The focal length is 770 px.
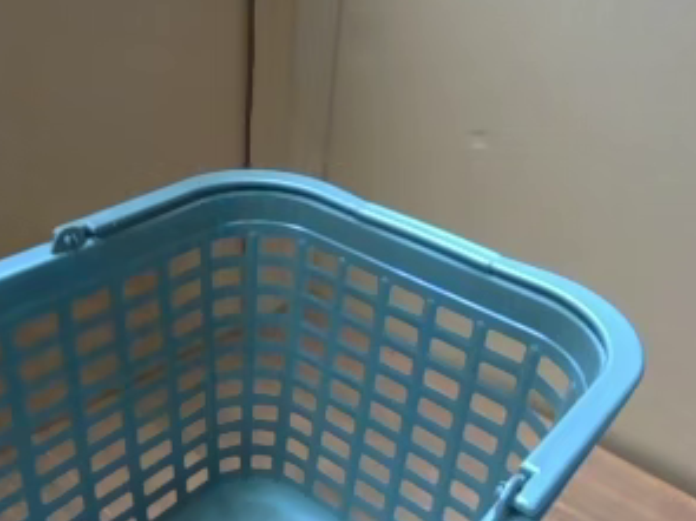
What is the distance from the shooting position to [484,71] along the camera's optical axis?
27.02 inches

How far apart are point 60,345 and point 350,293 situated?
7.22 inches

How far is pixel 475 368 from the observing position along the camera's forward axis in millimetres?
470

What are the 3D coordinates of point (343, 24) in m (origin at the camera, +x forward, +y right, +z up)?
(0.769, -0.005, 0.242)

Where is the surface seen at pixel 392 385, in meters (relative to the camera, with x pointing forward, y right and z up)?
(0.542, 0.031, -0.087)

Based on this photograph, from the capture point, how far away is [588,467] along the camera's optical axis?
71.1cm

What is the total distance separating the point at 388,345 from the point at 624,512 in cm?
30.9

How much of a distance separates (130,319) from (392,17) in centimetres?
40.2

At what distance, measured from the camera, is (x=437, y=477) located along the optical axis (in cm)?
51.4

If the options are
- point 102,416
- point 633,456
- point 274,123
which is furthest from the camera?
point 274,123

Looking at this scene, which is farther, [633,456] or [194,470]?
[633,456]

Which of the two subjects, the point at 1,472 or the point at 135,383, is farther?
the point at 135,383

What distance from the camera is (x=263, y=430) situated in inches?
23.66

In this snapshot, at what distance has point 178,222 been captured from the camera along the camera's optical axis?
19.35 inches

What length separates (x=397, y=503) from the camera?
547 mm

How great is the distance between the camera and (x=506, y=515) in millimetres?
286

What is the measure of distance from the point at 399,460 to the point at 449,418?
0.047m

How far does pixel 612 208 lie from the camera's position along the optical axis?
65.6 centimetres

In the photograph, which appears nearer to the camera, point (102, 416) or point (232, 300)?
point (102, 416)

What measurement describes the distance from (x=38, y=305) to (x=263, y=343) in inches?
7.09

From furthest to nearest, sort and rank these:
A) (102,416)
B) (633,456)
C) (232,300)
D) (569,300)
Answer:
(633,456), (232,300), (102,416), (569,300)

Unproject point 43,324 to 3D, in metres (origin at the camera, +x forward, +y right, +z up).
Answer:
(0.436, -0.172, -0.036)

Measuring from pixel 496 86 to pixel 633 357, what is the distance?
0.373 meters
